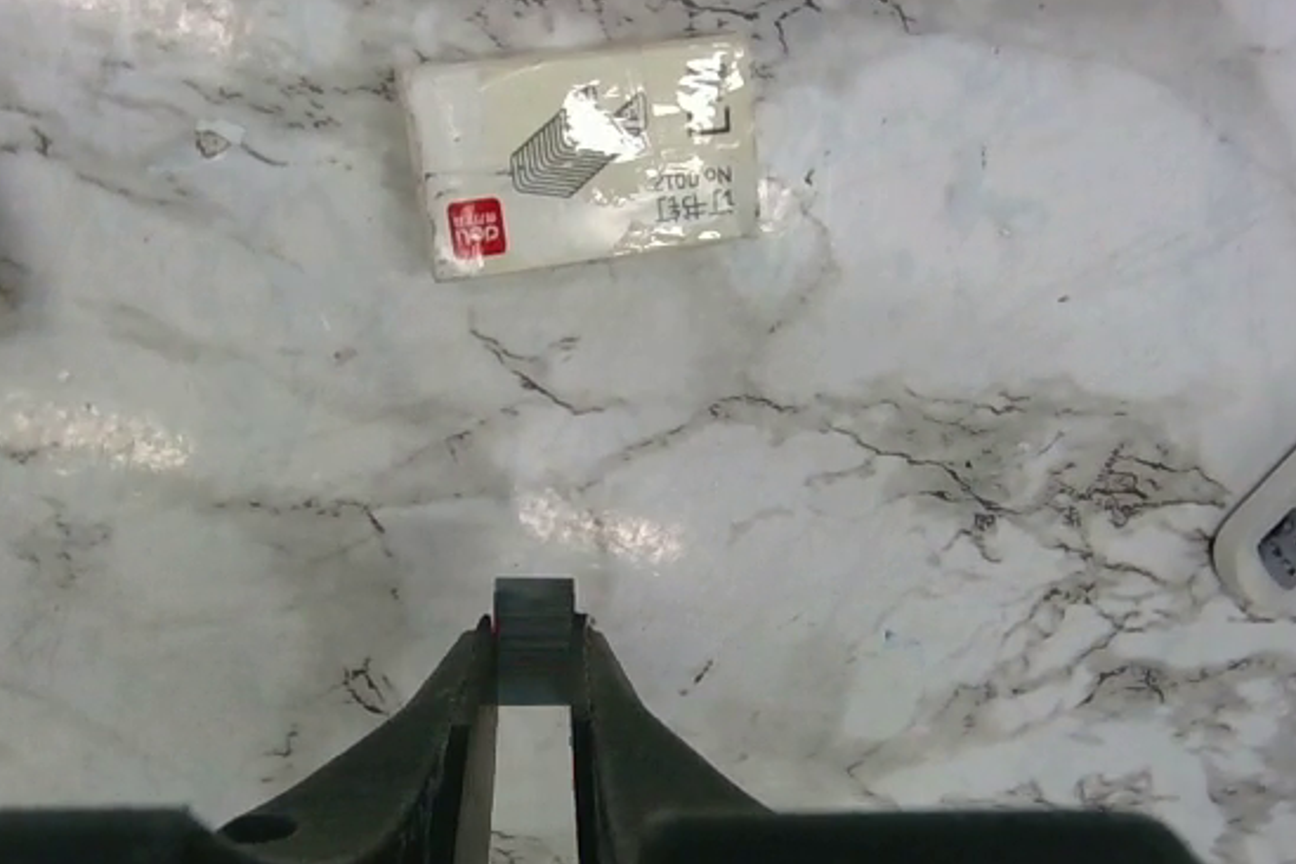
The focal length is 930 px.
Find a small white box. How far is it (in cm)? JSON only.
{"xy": [605, 152], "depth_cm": 14.3}
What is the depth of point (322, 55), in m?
0.144
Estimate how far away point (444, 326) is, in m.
0.163
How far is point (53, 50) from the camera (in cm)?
13.5
